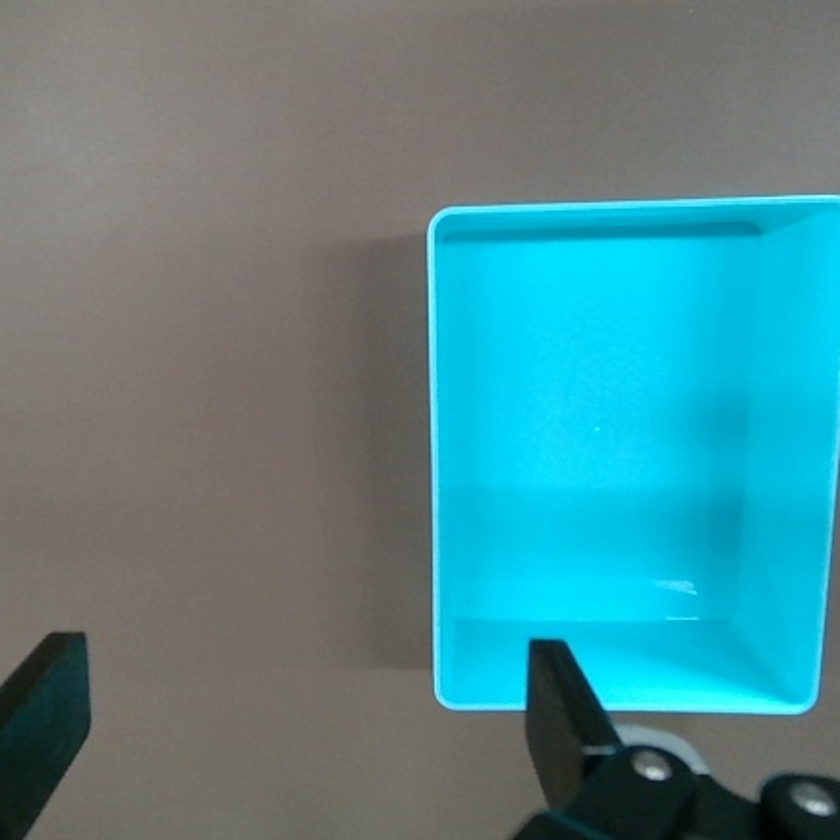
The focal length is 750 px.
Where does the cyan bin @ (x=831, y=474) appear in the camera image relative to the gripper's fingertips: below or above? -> Above.
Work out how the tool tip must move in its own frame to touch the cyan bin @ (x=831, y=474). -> 11.7in right, 1.2in down and 11.0in forward.
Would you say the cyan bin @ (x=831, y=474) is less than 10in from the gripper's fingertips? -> No.
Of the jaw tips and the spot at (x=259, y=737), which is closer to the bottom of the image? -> The spot at (x=259, y=737).
